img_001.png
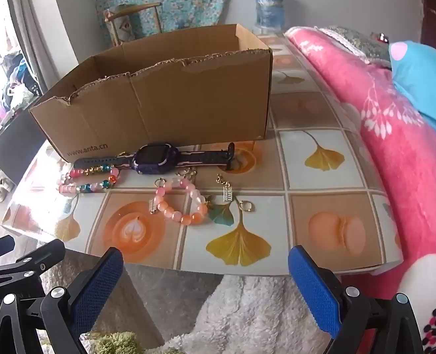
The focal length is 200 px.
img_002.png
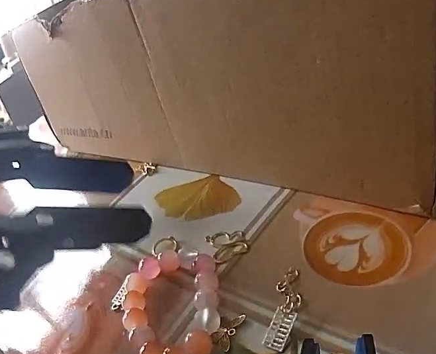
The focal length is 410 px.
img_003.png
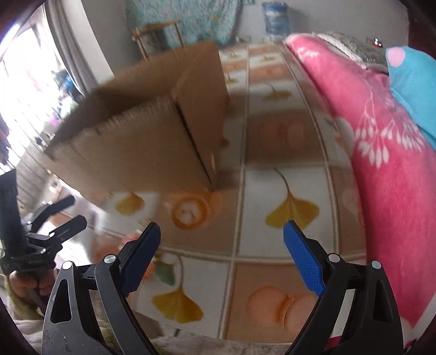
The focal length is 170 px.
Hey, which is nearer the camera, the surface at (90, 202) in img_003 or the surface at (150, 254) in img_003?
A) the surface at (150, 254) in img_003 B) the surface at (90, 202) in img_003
A
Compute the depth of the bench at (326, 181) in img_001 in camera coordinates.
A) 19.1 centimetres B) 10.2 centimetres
A
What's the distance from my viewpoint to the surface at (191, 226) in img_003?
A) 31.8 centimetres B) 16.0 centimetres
B
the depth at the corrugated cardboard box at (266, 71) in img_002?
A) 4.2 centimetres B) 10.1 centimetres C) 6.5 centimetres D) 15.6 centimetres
D
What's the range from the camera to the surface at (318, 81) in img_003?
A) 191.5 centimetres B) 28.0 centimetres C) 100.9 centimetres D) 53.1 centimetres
B
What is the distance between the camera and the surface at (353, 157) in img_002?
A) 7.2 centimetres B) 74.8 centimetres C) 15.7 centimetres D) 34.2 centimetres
C
